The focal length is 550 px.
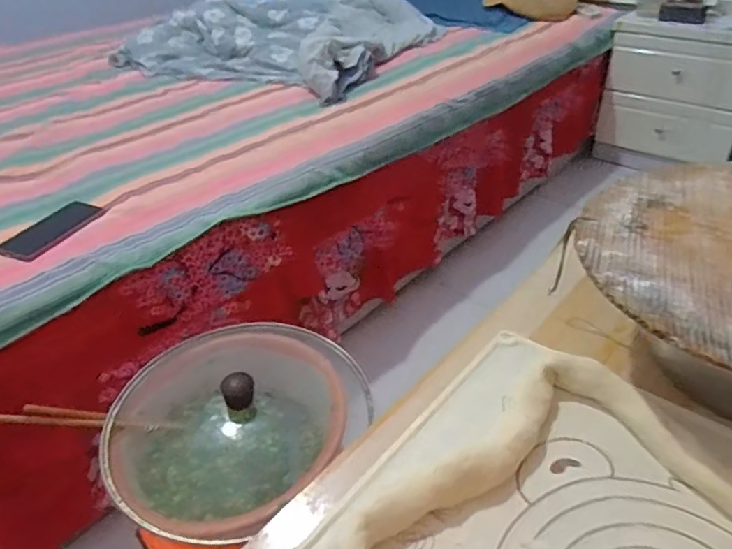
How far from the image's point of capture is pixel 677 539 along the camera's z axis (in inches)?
16.28

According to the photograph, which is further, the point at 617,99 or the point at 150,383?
the point at 617,99

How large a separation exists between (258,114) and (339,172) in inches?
12.27

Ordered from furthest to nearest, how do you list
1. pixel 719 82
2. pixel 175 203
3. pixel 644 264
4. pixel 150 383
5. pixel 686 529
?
pixel 719 82, pixel 175 203, pixel 150 383, pixel 644 264, pixel 686 529

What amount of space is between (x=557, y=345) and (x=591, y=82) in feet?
5.07

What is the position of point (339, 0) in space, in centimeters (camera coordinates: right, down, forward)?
(-8.7, -89.5, 178.6)

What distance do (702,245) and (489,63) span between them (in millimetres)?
1119

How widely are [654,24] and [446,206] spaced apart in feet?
3.24

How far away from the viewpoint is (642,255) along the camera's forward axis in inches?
19.51

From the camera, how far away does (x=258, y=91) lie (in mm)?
1414

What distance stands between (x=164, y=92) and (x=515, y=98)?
37.58 inches

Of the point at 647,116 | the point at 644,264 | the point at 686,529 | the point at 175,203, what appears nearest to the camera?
the point at 686,529

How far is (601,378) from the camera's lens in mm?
503

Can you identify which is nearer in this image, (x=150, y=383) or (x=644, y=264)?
(x=644, y=264)

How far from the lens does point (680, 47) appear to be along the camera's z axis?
1727 mm

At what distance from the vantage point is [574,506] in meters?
0.45

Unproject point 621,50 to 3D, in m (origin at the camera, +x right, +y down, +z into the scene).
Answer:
(0.847, -0.741, 1.805)

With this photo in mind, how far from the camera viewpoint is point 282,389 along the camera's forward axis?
2.773 feet

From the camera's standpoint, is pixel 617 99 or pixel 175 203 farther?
pixel 617 99

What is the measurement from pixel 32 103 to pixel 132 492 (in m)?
1.19

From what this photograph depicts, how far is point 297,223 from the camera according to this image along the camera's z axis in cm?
110.4

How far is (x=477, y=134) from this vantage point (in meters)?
1.44

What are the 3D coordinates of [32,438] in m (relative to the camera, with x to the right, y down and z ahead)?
(-0.509, 0.251, 0.852)
